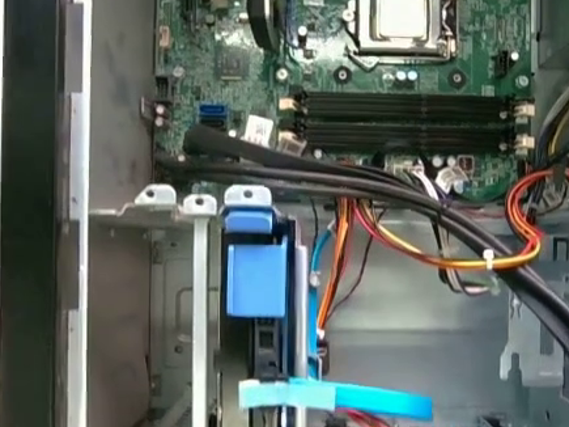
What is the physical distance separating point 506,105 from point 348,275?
150 millimetres

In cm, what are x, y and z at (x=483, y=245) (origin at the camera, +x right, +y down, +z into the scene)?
(10.2, 1.6, 25.7)

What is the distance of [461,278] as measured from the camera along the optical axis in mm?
308

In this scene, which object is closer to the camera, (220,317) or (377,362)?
(220,317)

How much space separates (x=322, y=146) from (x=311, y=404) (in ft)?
0.62

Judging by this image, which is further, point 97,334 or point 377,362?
point 377,362

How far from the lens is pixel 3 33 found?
0.610 feet

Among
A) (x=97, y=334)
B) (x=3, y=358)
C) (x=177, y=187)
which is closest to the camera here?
(x=3, y=358)

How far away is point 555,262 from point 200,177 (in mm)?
210

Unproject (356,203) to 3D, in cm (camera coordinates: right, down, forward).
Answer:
(3.9, -0.5, 27.7)

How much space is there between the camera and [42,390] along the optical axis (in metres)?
0.18

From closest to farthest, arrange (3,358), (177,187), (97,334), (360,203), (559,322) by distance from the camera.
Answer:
(3,358), (559,322), (97,334), (360,203), (177,187)

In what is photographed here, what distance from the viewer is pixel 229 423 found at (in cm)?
19.3

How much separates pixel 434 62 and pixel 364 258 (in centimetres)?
13.7

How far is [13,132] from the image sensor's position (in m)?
0.18

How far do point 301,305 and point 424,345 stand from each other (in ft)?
0.57

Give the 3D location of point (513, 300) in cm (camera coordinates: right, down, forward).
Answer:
(13.1, 4.9, 28.3)

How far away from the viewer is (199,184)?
1.089 feet

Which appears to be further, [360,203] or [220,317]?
[360,203]

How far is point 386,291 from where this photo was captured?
1.132 feet

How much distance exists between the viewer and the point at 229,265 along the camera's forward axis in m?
0.19

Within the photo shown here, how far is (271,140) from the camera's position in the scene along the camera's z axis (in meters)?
0.27

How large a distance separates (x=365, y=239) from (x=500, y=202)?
9.1 cm
